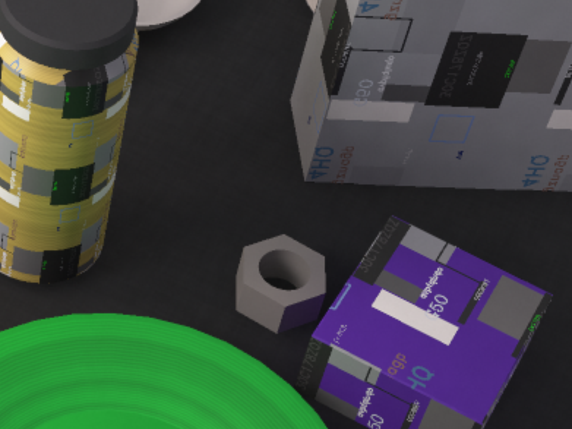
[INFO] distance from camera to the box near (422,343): 774 mm
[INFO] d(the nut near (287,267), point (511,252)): 121 mm
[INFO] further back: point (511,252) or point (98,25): point (511,252)
